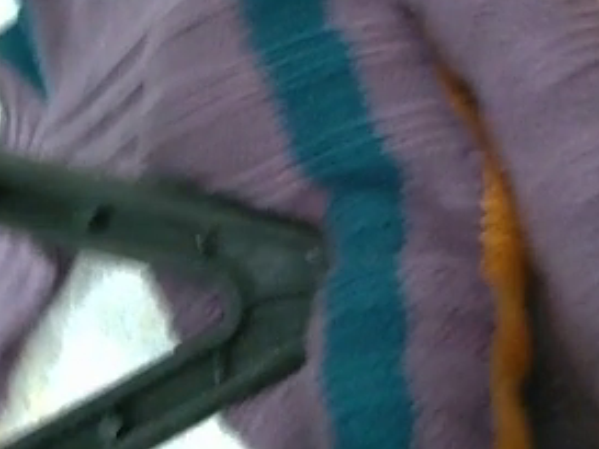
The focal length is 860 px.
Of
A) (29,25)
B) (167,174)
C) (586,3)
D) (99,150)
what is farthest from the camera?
(29,25)

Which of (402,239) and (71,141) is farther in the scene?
(71,141)

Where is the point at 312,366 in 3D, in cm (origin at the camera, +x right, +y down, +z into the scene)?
(0.2, 1.7, 10.6)

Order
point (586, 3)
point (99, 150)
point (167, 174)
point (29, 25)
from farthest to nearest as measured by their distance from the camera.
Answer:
point (29, 25)
point (99, 150)
point (167, 174)
point (586, 3)

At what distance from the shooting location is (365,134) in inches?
4.31

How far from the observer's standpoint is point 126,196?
10.7 cm

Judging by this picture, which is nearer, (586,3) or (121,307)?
(586,3)

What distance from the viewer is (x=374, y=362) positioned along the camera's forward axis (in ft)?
0.330

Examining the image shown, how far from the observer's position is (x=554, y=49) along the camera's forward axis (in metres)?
0.098

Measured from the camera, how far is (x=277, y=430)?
11.2cm

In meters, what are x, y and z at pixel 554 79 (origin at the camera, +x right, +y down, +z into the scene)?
(0.030, -0.017, 0.098)

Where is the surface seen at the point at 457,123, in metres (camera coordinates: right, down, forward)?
(0.020, -0.013, 0.107)

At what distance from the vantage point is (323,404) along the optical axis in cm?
10.3

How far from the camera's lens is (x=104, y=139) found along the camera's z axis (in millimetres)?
224

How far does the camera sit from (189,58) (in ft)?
0.400

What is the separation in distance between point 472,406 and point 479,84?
0.132 feet

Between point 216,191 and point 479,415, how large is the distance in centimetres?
4.6

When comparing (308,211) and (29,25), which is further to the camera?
(29,25)

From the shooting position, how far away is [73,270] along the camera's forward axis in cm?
27.0

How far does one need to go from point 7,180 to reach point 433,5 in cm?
5.7

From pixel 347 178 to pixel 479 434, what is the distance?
0.036 metres

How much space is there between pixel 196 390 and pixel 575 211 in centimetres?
5.0
